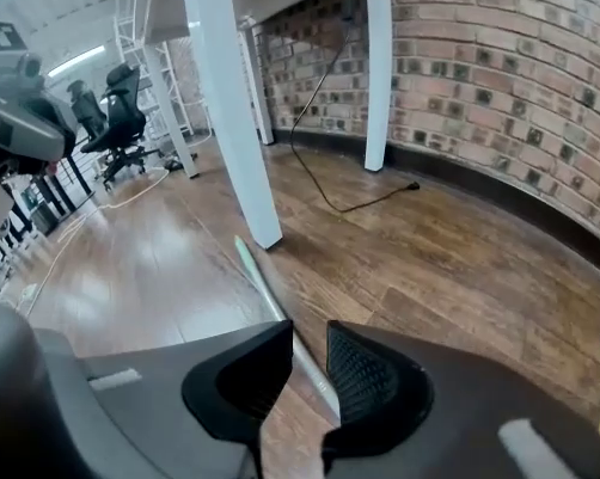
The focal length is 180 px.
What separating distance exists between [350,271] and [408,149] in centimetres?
53.0

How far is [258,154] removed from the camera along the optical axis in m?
0.286

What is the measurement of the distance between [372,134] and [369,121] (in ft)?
0.152

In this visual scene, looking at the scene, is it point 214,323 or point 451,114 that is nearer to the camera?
point 214,323

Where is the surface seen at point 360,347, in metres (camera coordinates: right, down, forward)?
(0.030, 0.056, 0.082)

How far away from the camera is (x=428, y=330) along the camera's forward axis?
23.3cm

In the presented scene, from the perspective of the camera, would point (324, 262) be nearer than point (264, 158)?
Yes

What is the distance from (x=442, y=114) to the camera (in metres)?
0.394

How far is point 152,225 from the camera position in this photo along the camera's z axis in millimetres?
571

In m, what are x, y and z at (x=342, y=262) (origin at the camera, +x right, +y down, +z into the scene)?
(0.086, 0.047, 0.358)

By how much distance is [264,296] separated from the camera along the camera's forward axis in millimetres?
317

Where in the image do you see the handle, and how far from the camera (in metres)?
[258,280], 0.341 metres

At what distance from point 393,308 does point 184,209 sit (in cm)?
71.8

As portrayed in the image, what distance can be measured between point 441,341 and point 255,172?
0.419 metres

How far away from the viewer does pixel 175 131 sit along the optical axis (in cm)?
67.2

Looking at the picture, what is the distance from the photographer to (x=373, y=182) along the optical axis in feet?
1.882

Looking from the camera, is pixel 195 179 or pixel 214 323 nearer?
pixel 214 323

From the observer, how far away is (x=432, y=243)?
354mm
